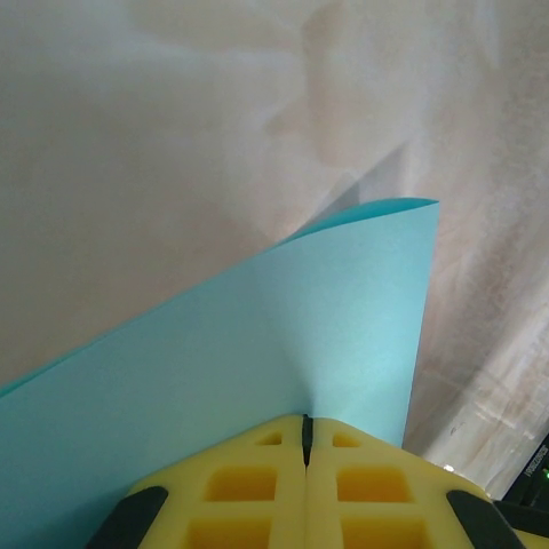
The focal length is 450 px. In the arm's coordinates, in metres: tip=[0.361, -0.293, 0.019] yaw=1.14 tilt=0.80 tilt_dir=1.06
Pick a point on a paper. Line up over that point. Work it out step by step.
Paper: pixel (307, 328)
Going straight down, the gripper lands at: (296, 434)
Gap right in the picture ≈ 0.002 m
Gap up in the picture ≈ 0.027 m
Picture right, in the arm's axes = (cos(yaw), sin(yaw)) = (cos(1.14), sin(1.14)) = (0.418, 0.909)
Picture up, in the arm's axes = (-sin(yaw), cos(yaw)) = (-0.909, 0.418)
Move = gap right × picture right + gap up × picture up = 0.002 × (0.418, 0.909) + 0.027 × (-0.909, 0.418) = (-0.024, 0.013) m
Target = tip + move = (0.361, -0.293) + (-0.024, 0.013) = (0.337, -0.280) m
Length of the move = √((-0.024)² + 0.013²) = 0.027 m
Lined up before the move (within 0.02 m)? 0.027 ≥ 0.02, so no
